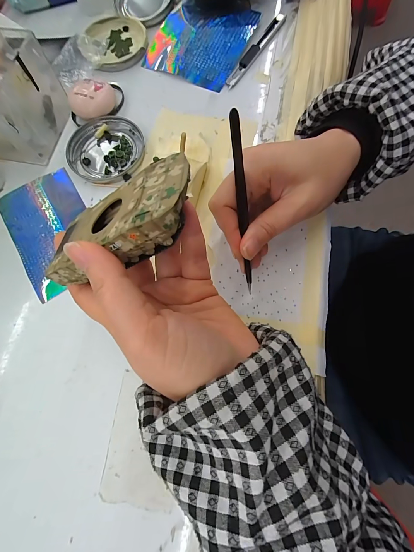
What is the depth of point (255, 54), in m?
0.296
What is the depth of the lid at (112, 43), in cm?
30.9
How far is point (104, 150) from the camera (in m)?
0.262
